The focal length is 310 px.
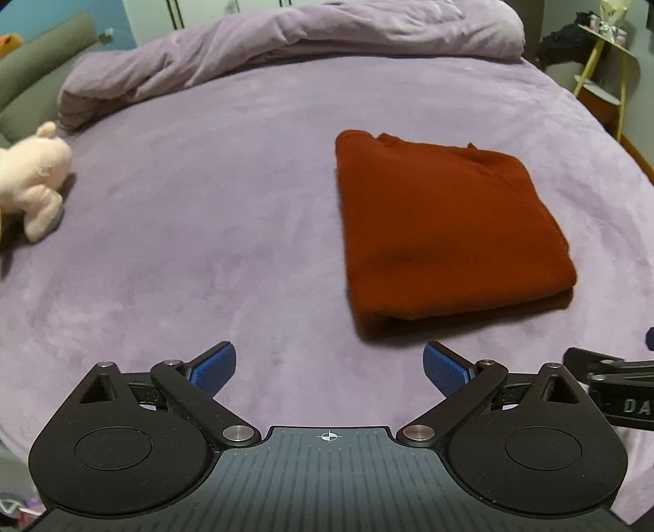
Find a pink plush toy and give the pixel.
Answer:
(33, 180)

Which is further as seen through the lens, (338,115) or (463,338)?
(338,115)

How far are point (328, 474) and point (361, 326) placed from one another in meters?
0.205

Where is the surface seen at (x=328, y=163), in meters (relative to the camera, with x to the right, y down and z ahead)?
(0.001, -0.143, 0.393)

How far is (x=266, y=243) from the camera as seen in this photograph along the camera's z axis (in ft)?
1.061

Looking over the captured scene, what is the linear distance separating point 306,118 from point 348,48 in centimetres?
41.6

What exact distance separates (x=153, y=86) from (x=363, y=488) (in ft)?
3.433

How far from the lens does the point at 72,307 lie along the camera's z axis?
0.300 m

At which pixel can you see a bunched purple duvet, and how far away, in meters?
(286, 41), 0.660 meters

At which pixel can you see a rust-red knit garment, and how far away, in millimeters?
(446, 229), 243 millimeters

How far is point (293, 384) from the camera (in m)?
0.230

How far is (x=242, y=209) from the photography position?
1.184ft

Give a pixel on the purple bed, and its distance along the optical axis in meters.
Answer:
(204, 229), 0.349 meters

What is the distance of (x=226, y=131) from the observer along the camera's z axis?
49.4cm

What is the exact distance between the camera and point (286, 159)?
411 millimetres

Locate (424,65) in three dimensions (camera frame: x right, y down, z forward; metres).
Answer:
(0.240, -0.512, 0.611)

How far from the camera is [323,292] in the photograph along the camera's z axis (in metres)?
0.279

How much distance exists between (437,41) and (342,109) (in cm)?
46.1

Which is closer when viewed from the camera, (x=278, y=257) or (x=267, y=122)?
(x=278, y=257)

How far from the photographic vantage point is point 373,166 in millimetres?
298

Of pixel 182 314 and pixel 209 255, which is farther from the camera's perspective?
pixel 209 255
